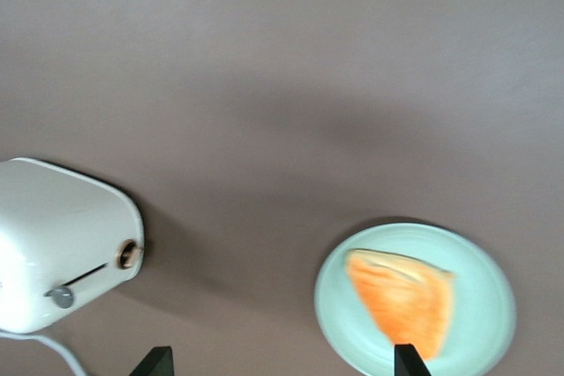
Robot, how far forward along the gripper's axis is the toaster button at <60, 295> from your fingertips in mm?

~204 millimetres

left or right to line up w/ the toaster button at <60, 295>?

left

